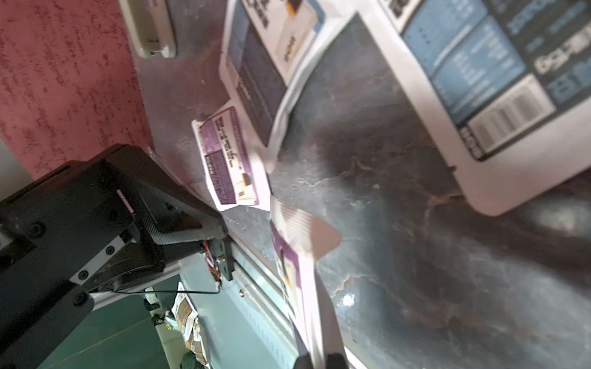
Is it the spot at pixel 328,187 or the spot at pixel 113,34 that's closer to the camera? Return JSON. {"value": "spot at pixel 328,187"}
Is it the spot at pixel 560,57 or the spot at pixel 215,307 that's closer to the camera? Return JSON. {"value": "spot at pixel 560,57"}
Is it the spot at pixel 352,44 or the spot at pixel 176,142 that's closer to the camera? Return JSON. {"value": "spot at pixel 352,44"}
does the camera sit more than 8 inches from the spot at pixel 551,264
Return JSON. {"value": false}
